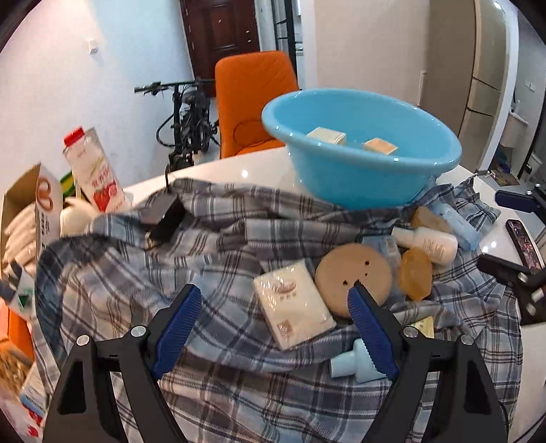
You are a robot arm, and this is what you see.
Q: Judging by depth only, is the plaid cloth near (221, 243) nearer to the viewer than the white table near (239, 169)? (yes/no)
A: yes
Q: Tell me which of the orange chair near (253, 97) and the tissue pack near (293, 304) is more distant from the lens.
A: The orange chair is farther.
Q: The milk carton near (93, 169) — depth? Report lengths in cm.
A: 25.5 centimeters from the camera.
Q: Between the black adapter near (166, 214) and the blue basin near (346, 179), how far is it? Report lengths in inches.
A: Estimated: 9.4 inches.
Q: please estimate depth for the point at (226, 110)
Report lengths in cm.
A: Looks like 86.5 centimeters.
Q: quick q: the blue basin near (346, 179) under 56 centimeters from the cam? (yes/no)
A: yes
